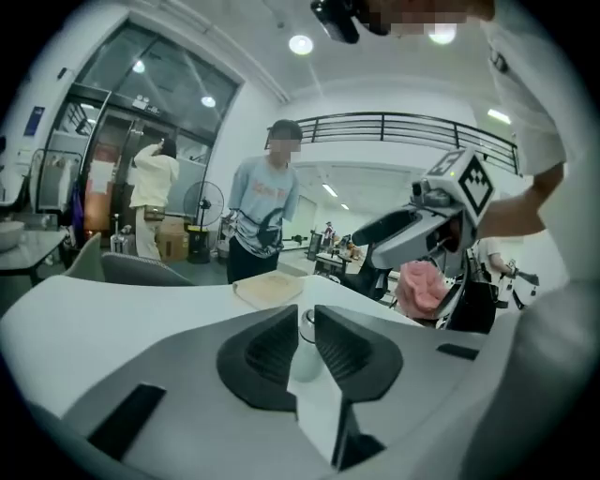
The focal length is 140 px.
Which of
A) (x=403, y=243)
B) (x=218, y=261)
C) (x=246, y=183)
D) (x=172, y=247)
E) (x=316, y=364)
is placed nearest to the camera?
(x=403, y=243)

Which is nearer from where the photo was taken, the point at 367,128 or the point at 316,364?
the point at 316,364

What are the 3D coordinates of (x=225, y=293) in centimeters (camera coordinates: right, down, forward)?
(-23.8, 17.1, 39.1)

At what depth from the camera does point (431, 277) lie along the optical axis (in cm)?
158.2

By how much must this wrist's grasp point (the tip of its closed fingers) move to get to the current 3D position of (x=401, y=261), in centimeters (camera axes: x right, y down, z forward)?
(8.7, -3.2, 0.8)

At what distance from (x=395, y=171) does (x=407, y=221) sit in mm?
2649

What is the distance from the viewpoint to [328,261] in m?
2.182

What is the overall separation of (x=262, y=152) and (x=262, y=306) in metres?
3.380

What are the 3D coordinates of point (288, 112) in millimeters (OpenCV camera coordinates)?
(-327, -2949, 2644)

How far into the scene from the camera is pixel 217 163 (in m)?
2.165

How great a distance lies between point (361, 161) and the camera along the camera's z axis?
208.2 cm

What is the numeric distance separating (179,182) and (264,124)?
2205 mm

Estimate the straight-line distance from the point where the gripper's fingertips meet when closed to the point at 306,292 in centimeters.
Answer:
45.0

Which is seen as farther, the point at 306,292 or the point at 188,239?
the point at 188,239

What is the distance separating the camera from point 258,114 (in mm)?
2418

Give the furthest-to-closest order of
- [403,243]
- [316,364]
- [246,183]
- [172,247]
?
[172,247]
[246,183]
[316,364]
[403,243]

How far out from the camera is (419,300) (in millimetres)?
1318

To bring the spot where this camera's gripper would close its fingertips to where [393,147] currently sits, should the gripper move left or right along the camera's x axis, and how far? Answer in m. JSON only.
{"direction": "right", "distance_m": 1.473}

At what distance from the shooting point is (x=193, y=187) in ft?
6.828

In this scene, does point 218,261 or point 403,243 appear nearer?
point 403,243

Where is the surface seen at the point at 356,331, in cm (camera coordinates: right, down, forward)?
(3.0, 5.2, 6.8)

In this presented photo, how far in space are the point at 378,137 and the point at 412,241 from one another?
2865 millimetres

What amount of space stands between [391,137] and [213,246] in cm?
371.5

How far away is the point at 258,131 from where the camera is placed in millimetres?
2589

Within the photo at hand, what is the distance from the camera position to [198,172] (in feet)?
6.876

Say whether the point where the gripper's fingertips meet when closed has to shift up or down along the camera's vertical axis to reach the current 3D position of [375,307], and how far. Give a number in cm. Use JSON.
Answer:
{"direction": "down", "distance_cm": 21.6}

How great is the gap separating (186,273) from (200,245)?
2.260 feet
